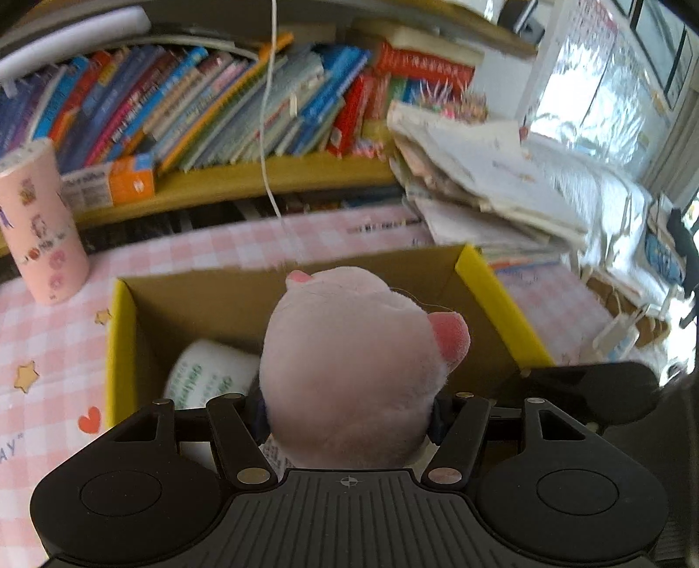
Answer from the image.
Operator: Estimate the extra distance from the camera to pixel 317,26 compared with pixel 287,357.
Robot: 0.259 m.
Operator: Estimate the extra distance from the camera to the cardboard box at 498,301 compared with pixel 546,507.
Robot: 0.165 m.
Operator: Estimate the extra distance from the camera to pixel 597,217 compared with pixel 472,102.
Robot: 0.556 m.
